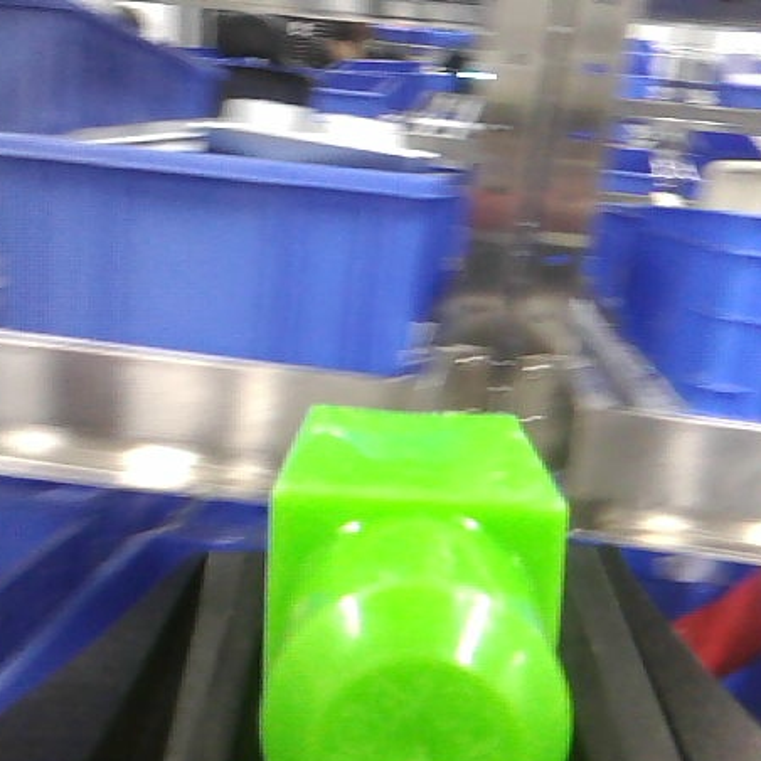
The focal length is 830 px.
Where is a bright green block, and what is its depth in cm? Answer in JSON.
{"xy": [415, 625], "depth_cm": 7.9}
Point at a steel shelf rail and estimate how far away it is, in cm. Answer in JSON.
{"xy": [122, 413], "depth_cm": 62.8}
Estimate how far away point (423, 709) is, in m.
0.079
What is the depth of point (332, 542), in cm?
9.0
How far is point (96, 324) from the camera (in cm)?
63.8
